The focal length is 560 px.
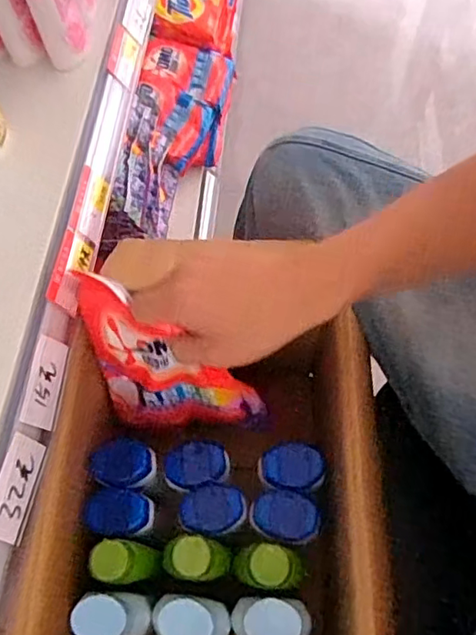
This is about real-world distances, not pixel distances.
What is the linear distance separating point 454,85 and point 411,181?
3.473 ft

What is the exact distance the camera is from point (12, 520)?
0.390 metres

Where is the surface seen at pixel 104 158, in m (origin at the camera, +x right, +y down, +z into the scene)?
(-0.131, -0.157, 0.525)

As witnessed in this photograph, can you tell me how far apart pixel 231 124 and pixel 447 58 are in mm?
570

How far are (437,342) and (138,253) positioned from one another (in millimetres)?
294

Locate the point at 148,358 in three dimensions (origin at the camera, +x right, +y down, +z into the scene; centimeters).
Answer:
(-7.9, 3.3, 47.9)

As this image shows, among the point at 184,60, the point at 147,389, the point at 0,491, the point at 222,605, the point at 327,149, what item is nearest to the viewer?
the point at 0,491

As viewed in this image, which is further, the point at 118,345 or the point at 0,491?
the point at 118,345

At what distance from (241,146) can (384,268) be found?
108.4 cm

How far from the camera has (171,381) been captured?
50.2cm

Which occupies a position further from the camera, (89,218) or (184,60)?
(184,60)

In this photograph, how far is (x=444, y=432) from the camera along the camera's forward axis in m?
0.485

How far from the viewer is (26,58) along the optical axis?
1.826 ft

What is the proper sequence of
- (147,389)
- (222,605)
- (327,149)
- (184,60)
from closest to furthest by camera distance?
(222,605) < (147,389) < (327,149) < (184,60)

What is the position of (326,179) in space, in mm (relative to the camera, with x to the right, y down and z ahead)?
(88, -141, 559)

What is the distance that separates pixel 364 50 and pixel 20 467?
1371 mm

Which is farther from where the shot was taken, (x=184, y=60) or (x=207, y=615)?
(x=184, y=60)

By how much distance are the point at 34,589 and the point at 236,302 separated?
0.839ft

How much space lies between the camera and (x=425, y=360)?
1.653 feet

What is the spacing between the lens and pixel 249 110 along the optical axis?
1.402 metres

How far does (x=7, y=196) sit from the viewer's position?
51.1cm

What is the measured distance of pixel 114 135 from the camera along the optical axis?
55.6 centimetres

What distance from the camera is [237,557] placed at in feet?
1.586
